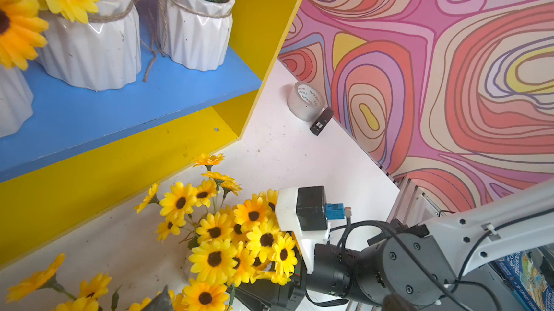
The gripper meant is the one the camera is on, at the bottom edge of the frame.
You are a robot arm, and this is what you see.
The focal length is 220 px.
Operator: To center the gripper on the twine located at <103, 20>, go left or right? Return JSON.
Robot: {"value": "left"}
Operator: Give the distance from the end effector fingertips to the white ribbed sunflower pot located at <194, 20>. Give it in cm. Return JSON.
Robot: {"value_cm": 28.8}
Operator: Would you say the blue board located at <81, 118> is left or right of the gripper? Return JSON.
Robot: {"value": "left"}
